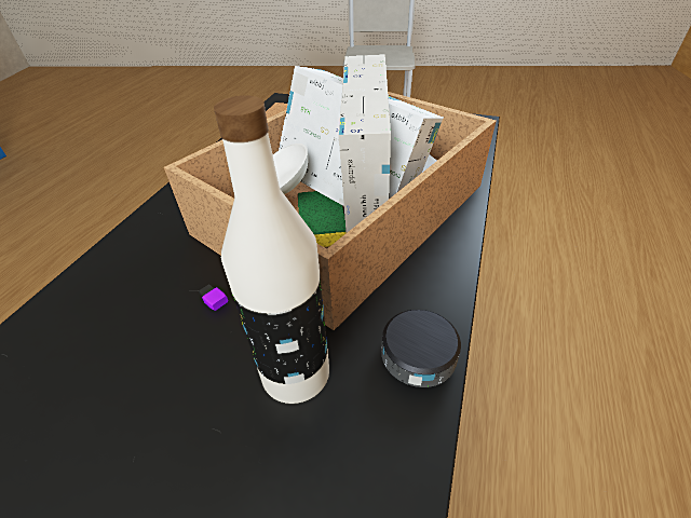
I need to know: is the box at x=364, y=137 nearer the camera than the surface at x=332, y=502 is?
no
Compute the depth difference, the plug at x=213, y=297 minus the bottle at x=271, y=261.
23 centimetres
Given the surface at x=45, y=230 and the surface at x=308, y=109, return the one closer to the camera.
the surface at x=308, y=109
Length of the straight line joining the bottle at x=271, y=261 and the plug at x=213, y=297?
26 centimetres
Which is the more faraway one, the sponge at x=322, y=217 or the surface at x=338, y=372?
the sponge at x=322, y=217
Between the surface at x=400, y=263 and the surface at x=561, y=383, what's closest to the camera?
the surface at x=400, y=263
distance camera the surface at x=100, y=357
47 centimetres
